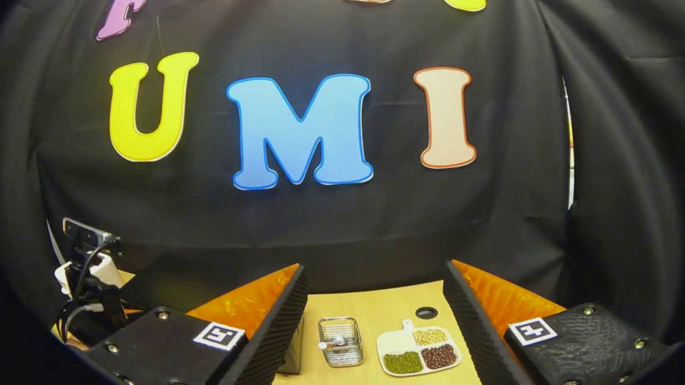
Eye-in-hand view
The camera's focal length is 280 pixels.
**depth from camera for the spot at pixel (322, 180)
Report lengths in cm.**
around 65.3 centimeters

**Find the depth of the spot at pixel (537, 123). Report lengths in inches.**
around 24.5 inches

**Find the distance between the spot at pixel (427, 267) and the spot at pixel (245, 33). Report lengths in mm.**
around 883 millimeters

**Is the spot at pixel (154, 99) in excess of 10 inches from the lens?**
yes

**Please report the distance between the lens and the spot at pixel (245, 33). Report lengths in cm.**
around 53.9 centimeters

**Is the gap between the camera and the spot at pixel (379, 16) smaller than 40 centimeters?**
no

